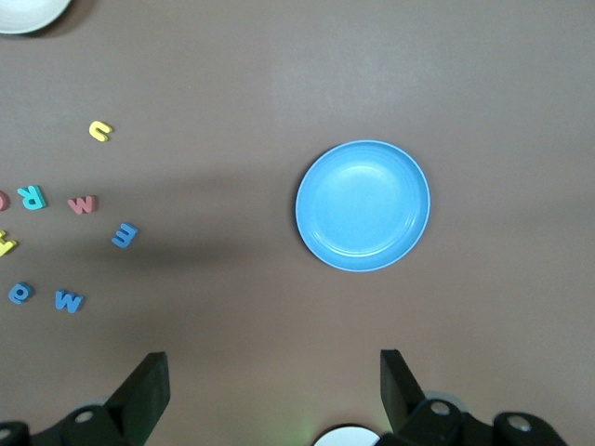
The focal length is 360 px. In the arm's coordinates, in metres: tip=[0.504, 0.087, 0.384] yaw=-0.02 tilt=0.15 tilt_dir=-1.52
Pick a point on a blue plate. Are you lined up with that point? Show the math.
Blue plate: pixel (363, 203)
Where the gripper would land: (286, 195)
Offset right in the picture ≈ 0.115 m
Offset up in the picture ≈ -0.015 m
Picture right, in the arm's axes = (cos(yaw), sin(yaw)) = (cos(-0.02), sin(-0.02)) = (1.000, -0.020)
Picture up, in the arm's axes = (-sin(yaw), cos(yaw)) = (0.020, 1.000)
Move = offset right * picture right + offset up * picture up = 0.115 * (1.000, -0.020) + (-0.015) * (0.020, 1.000) = (0.115, -0.017) m
Goal = tip + move = (0.504, 0.087) + (0.115, -0.017) = (0.619, 0.070) m
Distance to move = sqrt(0.115^2 + (-0.017)^2) = 0.116 m
Lined up (within 0.02 m)? 0.116 >= 0.02, so no
